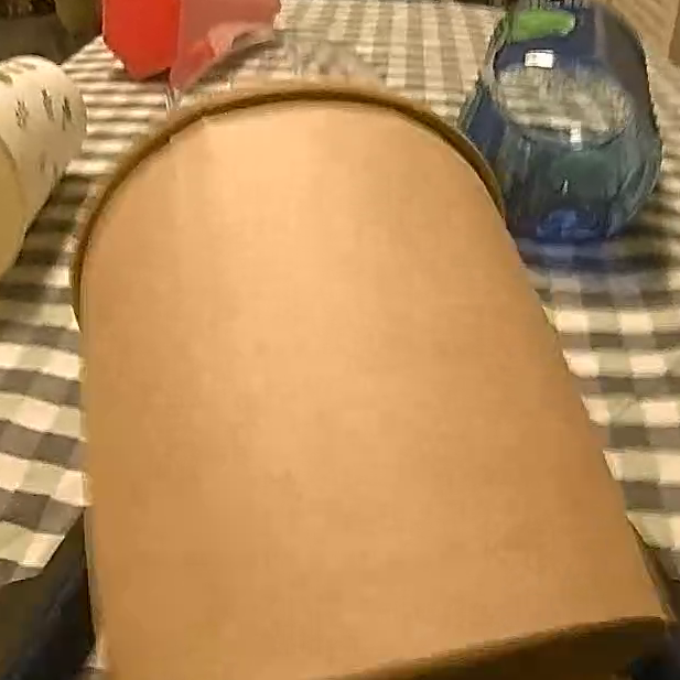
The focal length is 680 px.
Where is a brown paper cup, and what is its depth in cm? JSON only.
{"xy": [363, 538], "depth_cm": 6.1}
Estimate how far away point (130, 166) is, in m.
0.105
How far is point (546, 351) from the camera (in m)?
0.087
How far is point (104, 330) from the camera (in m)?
0.092
